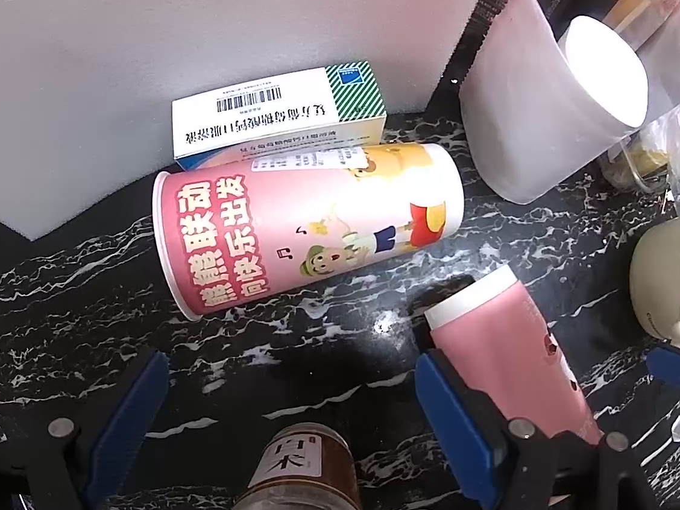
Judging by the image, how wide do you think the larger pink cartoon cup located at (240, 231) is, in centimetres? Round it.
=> About 7 cm.
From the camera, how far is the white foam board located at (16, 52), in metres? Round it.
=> About 0.12 m from the camera.
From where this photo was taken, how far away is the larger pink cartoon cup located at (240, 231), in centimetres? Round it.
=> The larger pink cartoon cup located at (240, 231) sits about 18 cm away.
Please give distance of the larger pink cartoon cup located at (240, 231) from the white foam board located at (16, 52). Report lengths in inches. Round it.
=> It comes to 6 in.
